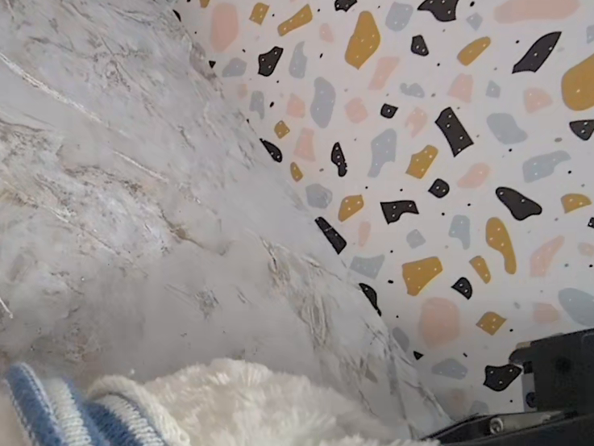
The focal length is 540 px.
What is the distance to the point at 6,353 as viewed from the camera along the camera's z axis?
0.298m

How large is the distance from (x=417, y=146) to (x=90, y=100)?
1.428ft

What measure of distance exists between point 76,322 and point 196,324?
0.400 ft

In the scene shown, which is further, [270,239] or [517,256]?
[517,256]

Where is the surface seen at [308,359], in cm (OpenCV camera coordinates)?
(0.9, 12.8, 55.4)

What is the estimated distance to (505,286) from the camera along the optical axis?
2.536 ft

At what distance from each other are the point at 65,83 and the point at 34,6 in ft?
0.341

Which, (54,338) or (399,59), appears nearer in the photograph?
(54,338)

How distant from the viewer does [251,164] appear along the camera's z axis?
0.710m

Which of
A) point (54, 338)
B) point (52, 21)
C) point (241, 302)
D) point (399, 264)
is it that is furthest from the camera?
point (399, 264)

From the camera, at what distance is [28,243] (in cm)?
36.1

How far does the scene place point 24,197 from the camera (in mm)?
384

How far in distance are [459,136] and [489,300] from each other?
19.4 centimetres

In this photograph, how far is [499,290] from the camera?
0.776 metres

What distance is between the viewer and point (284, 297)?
0.588 meters

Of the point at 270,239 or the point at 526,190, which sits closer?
the point at 270,239

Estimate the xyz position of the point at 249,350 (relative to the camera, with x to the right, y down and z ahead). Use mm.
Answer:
(-43, 108, 492)

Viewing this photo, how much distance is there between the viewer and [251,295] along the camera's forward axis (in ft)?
1.778

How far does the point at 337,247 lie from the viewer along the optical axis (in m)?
0.831

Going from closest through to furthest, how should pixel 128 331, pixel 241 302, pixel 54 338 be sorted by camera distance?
pixel 54 338
pixel 128 331
pixel 241 302

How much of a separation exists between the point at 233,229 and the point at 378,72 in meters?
0.320

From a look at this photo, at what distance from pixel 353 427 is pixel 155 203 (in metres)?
0.360

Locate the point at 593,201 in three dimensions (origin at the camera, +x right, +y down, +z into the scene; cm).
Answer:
(31.0, -1.4, 74.1)
